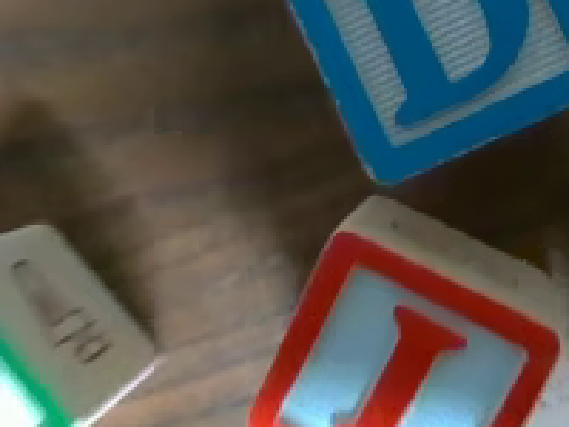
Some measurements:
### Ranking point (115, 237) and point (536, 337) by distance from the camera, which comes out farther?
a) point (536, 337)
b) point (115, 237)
b) point (115, 237)

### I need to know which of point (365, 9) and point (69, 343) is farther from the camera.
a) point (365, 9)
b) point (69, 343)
b) point (69, 343)

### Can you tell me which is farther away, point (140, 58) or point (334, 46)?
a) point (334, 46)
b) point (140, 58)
b) point (140, 58)

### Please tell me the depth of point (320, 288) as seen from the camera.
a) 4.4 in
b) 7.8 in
a) 4.4 in

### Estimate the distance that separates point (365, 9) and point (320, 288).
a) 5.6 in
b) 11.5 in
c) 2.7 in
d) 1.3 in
d) 1.3 in

